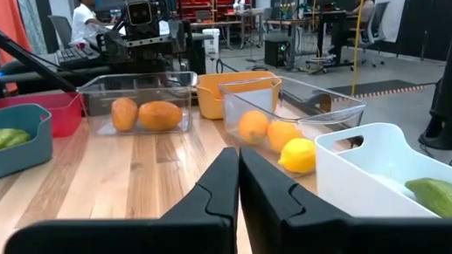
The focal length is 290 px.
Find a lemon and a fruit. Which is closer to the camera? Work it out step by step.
Lemon: at (297, 160), depth ~ 41.6 cm
Fruit: at (124, 106), depth ~ 58.5 cm
Compare the depths: 41.6 < 58.5
Answer: lemon
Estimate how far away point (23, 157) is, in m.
0.46
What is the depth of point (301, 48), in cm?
515.7
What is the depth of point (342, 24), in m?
4.53
